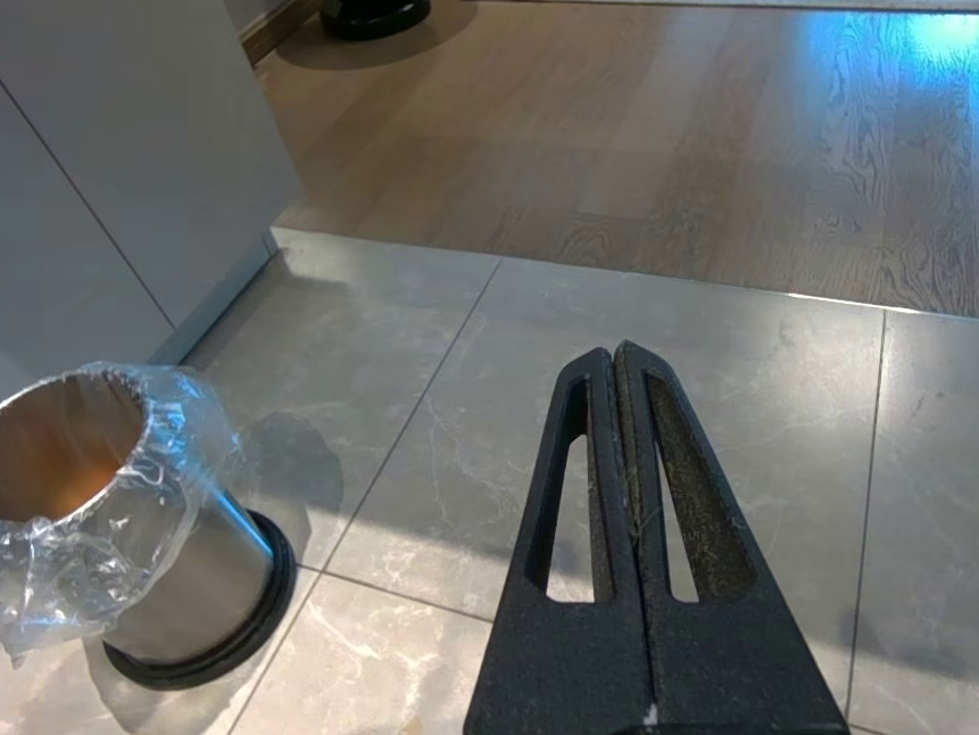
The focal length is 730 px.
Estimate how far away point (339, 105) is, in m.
1.624
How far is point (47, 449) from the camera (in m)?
0.737
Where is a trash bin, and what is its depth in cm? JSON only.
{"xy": [105, 541], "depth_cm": 60.8}
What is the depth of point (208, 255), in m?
1.070
